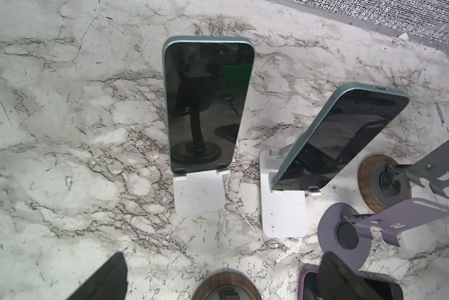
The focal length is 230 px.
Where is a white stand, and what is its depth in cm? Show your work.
Location: (200, 195)
Edge pixels: (174, 196), (224, 189)
Size in the image = sqrt((224 - 174)**2 + (196 - 189)**2) = 50 px
Actual size ~ 6.5 cm
Distance from the camera = focal length * actual size / size in the image = 230 * 6.5 / 50 = 29.9 cm
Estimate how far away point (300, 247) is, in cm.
30.8
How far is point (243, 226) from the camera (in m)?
0.301
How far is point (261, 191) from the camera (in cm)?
31.1
